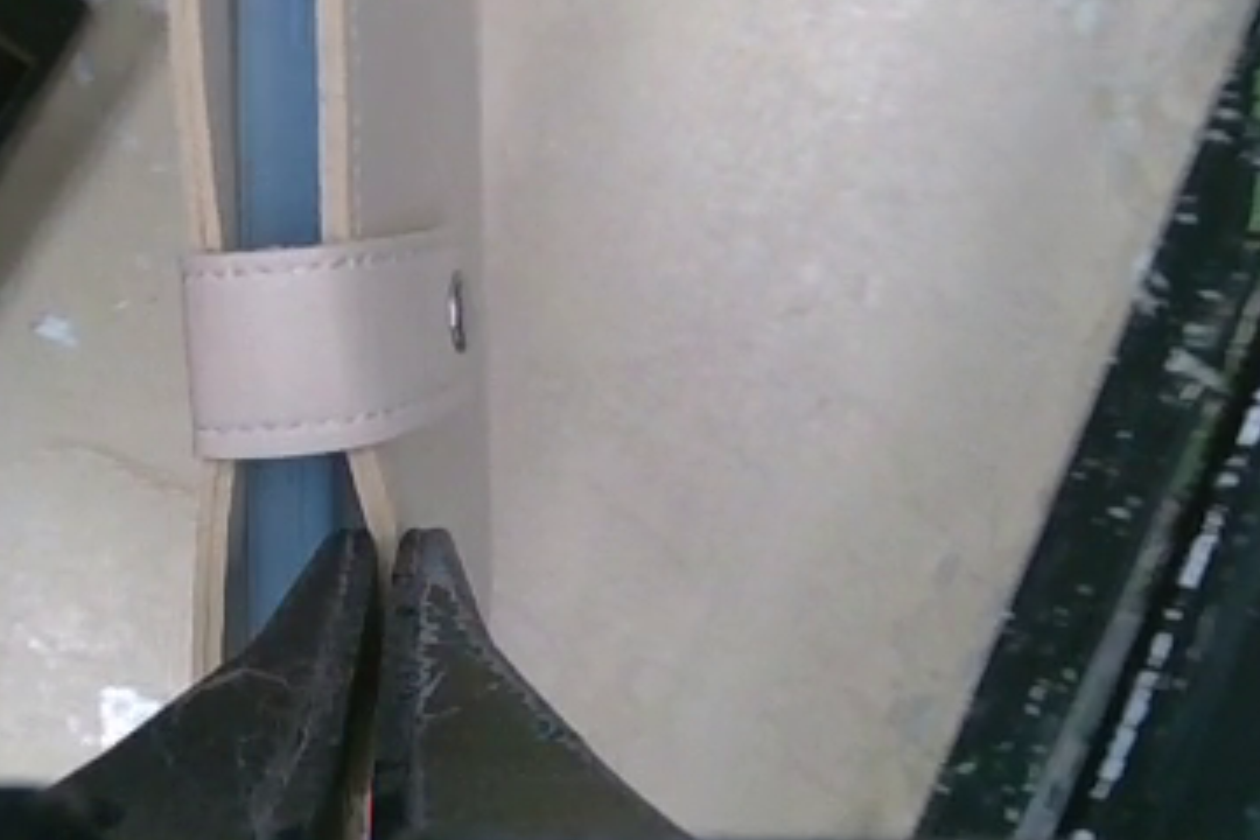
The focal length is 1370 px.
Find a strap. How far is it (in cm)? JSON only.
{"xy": [323, 351], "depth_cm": 13.8}
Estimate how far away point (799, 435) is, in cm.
31.1
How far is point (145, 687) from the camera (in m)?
0.290
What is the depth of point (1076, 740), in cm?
32.9
